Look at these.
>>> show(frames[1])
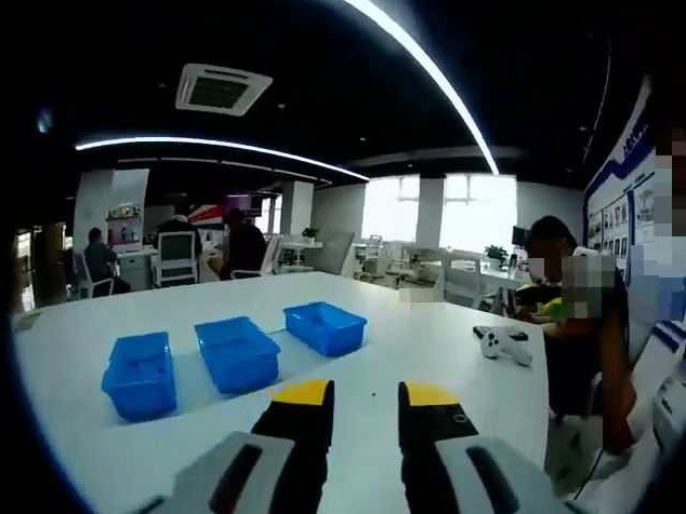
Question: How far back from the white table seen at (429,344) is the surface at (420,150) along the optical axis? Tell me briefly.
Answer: The surface at (420,150) is farther by 3.47 m.

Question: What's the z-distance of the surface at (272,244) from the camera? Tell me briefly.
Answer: Depth: 2.17 m.

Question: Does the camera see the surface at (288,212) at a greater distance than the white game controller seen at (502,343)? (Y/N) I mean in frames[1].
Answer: Y

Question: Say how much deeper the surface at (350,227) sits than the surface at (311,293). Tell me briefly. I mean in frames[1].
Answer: Just about 5.01 m.

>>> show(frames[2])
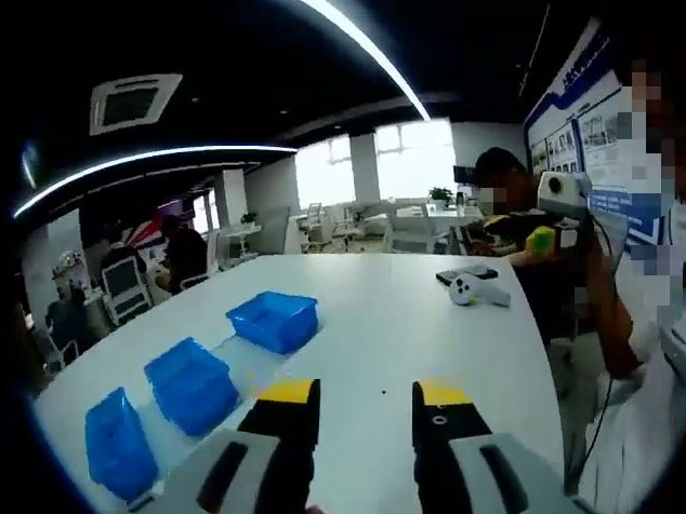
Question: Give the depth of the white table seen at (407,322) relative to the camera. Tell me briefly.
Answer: The camera is 0.40 m from the white table seen at (407,322).

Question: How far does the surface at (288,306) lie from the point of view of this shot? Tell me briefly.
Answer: 0.48 m or so.

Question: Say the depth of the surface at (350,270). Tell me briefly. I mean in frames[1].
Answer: Around 4.37 m.

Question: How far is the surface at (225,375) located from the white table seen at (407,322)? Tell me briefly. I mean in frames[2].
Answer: approx 0.32 m

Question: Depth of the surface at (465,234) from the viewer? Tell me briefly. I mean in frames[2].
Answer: That's 1.96 m.

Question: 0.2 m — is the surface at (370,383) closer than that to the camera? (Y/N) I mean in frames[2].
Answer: N

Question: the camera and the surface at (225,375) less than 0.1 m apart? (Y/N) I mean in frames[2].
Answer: N

